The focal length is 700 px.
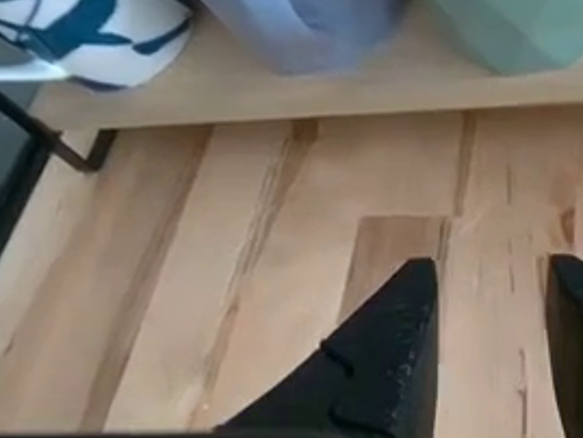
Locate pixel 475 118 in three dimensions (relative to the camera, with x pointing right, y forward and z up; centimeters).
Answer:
(8.0, 29.4, 4.3)

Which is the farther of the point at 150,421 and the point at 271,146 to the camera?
the point at 271,146

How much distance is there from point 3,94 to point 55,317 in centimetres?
10.1

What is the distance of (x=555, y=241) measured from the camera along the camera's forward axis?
0.252 meters

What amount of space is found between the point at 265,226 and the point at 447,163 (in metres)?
0.084

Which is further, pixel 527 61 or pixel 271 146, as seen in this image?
pixel 271 146

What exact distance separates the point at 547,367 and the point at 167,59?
20.4 cm

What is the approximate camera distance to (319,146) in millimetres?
324

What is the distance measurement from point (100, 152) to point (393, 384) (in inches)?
13.08

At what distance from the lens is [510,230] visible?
26.2 cm

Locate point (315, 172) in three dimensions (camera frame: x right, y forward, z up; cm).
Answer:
(1.2, 31.7, 2.1)

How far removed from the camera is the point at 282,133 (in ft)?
1.105

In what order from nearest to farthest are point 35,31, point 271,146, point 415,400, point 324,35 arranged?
point 415,400 → point 324,35 → point 35,31 → point 271,146

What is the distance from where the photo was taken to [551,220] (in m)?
0.256

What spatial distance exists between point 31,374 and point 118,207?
0.081 m

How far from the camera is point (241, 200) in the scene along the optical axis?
1.073 ft

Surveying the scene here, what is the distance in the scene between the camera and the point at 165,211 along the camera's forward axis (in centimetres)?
34.4

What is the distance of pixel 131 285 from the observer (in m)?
0.330

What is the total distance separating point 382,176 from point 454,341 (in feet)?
0.268

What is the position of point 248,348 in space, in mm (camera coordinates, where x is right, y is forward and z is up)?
(-15, 289, -50)

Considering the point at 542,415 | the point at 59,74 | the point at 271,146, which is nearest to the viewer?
the point at 542,415

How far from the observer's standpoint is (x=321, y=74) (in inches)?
11.05

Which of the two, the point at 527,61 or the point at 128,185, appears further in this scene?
the point at 128,185
